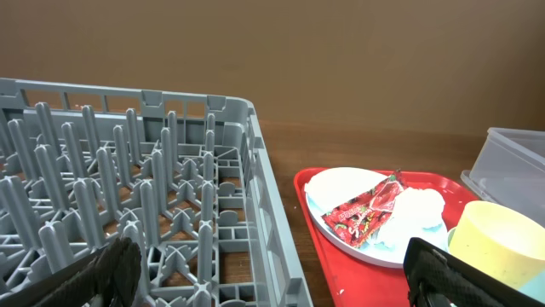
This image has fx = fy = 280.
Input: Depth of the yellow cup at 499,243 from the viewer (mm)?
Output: 242
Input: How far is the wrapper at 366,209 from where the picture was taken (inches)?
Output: 13.6
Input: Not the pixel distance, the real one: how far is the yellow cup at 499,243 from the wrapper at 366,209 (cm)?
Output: 13.3
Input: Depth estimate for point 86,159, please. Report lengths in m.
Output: 0.384
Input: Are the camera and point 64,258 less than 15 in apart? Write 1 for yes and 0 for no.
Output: 1
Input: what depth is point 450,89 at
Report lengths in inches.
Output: 25.8
